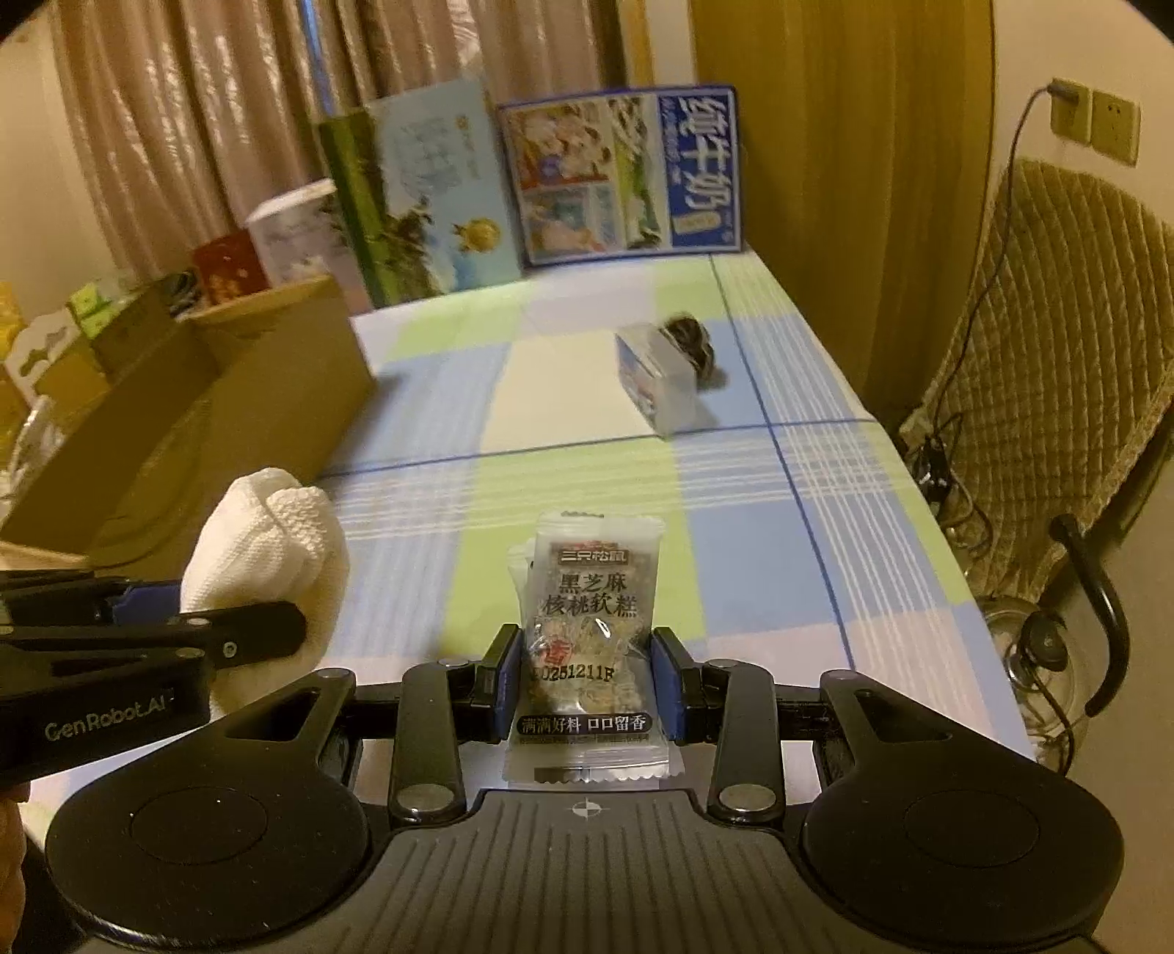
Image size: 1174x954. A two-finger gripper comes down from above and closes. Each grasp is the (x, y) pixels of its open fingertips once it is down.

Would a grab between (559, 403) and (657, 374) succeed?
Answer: No

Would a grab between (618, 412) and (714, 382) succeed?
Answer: Yes

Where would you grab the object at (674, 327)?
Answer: [[611, 368], [722, 357]]

